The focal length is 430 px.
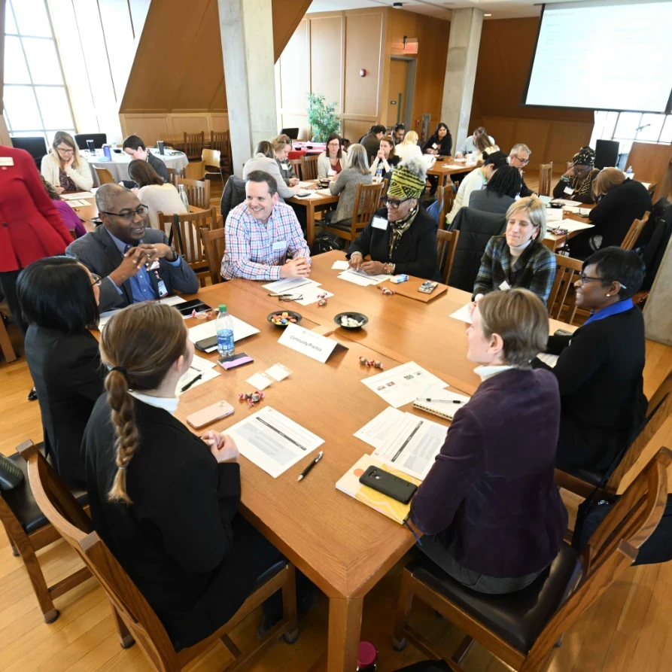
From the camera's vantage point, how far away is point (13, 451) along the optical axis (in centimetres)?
233

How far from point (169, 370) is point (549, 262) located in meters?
2.07

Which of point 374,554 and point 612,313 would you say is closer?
point 374,554

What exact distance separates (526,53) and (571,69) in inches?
98.7

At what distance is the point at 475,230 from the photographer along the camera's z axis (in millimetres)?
2984

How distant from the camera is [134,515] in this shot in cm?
101

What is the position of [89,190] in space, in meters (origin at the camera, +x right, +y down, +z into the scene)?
(-2.65, -1.57, 4.64)

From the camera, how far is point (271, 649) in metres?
1.55

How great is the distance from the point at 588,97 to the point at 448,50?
3150 millimetres

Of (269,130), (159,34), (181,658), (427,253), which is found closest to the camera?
(181,658)

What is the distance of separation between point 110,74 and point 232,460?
9.52 metres

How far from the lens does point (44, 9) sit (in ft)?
27.0

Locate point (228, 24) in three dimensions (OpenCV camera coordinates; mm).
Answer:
(-1190, -3447, 4762)

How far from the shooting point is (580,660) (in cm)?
155

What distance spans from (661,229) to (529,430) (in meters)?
3.45

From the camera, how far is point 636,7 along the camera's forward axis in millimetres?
7031

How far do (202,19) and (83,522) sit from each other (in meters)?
8.82

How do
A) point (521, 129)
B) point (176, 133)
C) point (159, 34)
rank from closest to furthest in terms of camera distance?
point (159, 34)
point (176, 133)
point (521, 129)

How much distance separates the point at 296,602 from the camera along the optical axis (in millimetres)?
1522

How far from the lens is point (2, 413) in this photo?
2631 mm

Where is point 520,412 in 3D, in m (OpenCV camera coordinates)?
(0.44, 0.19, 1.04)

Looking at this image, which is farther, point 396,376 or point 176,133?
point 176,133

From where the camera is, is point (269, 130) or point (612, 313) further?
point (269, 130)
